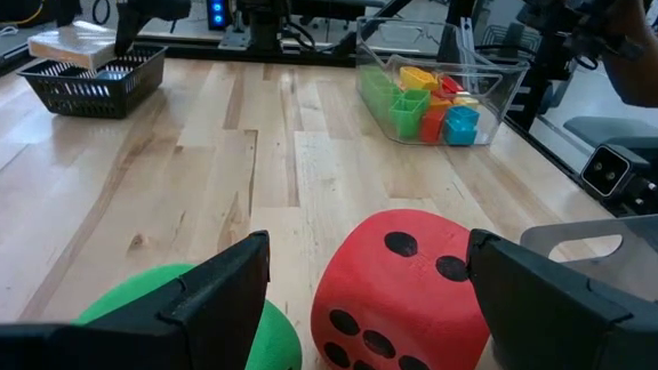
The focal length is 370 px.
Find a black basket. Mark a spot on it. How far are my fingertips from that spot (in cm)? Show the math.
Where the fingertips would meet: at (372, 245), depth ≈ 11.0 cm
Black basket: at (79, 95), depth ≈ 42.3 cm
Forward = object depth − fingertip depth = 42.3 − 11.0 = 31.3 cm
Right of the fingertips ≈ -30.9 cm
Down from the fingertips ≈ -11.7 cm
Straight-line distance = √(forward² + right² + down²) = √(31.3² + (-30.9)² + (-11.7)²) = 45.5 cm
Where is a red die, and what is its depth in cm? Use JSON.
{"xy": [399, 327], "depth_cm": 15.6}
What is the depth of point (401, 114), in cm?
45.6
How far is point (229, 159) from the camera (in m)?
0.40
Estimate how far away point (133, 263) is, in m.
0.27
